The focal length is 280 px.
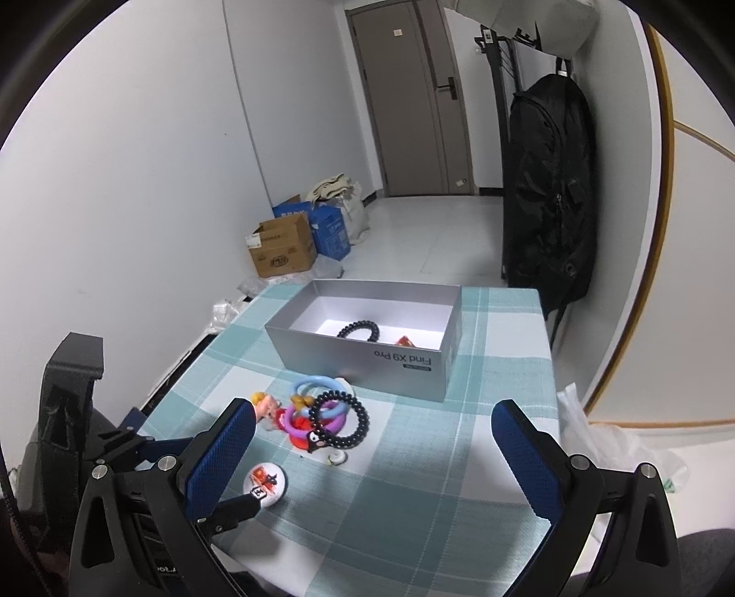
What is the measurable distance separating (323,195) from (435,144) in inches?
52.62

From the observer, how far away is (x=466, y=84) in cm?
162.0

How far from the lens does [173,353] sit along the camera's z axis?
927 mm

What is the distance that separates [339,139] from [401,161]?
2.254ft

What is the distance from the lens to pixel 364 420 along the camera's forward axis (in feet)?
0.760

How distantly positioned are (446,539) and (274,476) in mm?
143

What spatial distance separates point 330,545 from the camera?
0.151 metres

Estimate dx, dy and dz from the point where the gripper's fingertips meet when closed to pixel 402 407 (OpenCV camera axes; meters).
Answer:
(0.024, 0.043, 0.117)

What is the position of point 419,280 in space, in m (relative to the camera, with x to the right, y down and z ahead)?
(0.202, -0.172, 1.254)

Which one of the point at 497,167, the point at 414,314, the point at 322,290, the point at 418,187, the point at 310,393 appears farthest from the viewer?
the point at 418,187

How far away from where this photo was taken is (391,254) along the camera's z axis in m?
1.518

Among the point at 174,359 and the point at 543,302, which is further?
the point at 174,359

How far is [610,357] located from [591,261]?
0.173 meters

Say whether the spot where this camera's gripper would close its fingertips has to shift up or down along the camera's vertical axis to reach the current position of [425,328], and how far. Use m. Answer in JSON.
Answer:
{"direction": "up", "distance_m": 0.026}

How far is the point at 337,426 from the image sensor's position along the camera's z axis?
0.227 meters

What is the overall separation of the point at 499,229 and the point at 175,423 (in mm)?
1790

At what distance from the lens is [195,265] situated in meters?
0.988

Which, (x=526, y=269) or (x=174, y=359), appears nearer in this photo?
(x=526, y=269)

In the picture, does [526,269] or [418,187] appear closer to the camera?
[526,269]

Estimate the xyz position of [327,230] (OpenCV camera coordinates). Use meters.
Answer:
(-0.240, -0.451, 1.391)

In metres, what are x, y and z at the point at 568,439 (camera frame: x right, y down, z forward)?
(0.349, 0.217, 0.389)

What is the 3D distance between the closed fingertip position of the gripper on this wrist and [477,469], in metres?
0.119

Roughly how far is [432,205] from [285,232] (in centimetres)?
144.6

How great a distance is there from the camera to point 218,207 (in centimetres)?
104.7

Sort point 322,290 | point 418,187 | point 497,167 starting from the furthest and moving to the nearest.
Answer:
point 418,187 → point 497,167 → point 322,290

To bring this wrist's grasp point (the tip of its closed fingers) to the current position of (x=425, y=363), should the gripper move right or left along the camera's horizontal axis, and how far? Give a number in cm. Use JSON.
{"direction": "right", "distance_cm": 3.8}

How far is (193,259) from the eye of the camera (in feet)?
3.202
